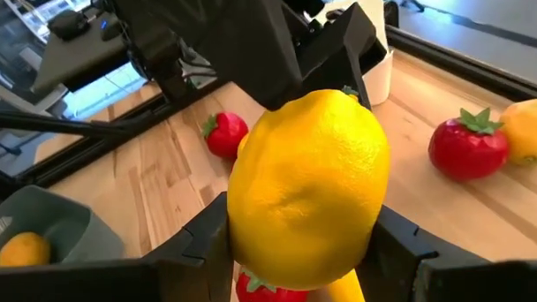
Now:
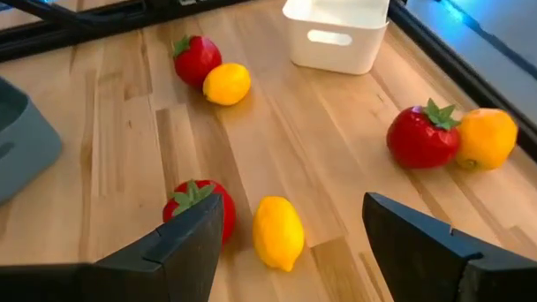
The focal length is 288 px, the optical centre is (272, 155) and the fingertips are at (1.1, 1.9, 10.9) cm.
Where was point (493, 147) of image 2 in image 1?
out of view
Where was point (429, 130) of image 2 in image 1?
[473, 139]
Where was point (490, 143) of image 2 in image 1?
out of view
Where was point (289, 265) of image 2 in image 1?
out of view
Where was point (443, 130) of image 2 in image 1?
[487, 135]
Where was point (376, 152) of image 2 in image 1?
[423, 173]
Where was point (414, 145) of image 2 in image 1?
[462, 157]
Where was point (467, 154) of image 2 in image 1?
[522, 151]
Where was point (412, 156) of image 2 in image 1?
[463, 169]
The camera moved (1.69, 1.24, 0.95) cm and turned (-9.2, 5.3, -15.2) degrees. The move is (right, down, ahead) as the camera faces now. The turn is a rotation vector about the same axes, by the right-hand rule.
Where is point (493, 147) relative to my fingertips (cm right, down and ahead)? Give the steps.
Same point in image 1: out of view, so can't triangulate
Depth by eye ≈ 28.0 cm
Right of the camera ≈ 21.8 cm
Down from the camera ≈ -0.8 cm
Offset = (right, down, depth) - fingertips = (21.8, -0.8, 28.0) - (1.1, 1.9, 10.9) = (20.7, -2.7, 17.1) cm
Between the fingers? no
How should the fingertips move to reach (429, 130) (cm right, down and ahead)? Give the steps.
Same point in image 1: (473, 139)
Lens distortion: small, but there's too little parallax to triangulate reliably
Depth by eye ≈ 28.0 cm
Right of the camera ≈ 15.5 cm
Down from the camera ≈ -2.5 cm
Offset = (right, down, depth) - fingertips = (15.5, -2.5, 28.0) - (1.1, 1.9, 10.9) = (14.4, -4.4, 17.1) cm
Between the fingers? no
